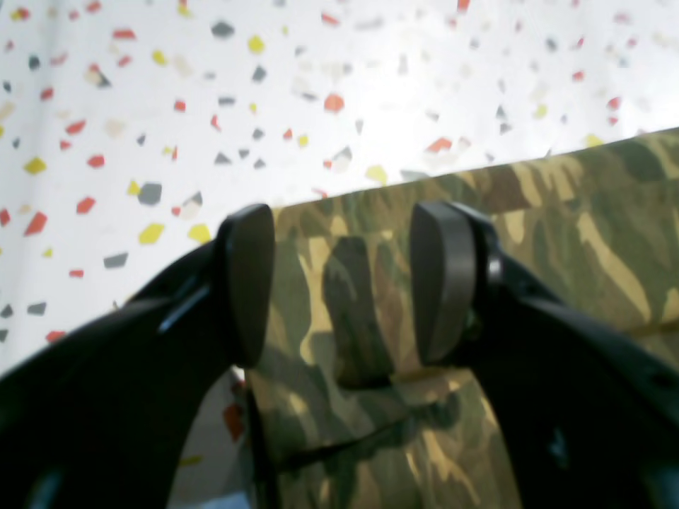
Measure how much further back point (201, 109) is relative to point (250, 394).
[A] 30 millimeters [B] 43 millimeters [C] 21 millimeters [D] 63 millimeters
[B] 43 millimeters
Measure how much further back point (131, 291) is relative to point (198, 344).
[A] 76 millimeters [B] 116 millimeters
[B] 116 millimeters
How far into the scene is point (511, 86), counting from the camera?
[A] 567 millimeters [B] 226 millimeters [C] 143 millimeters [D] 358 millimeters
[B] 226 millimeters
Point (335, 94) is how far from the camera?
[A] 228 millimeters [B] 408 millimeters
[A] 228 millimeters
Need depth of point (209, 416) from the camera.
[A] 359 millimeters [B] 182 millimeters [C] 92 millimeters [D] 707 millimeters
[B] 182 millimeters
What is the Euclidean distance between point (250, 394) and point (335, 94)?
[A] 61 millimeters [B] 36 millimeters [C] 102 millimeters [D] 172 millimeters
[D] 172 millimeters
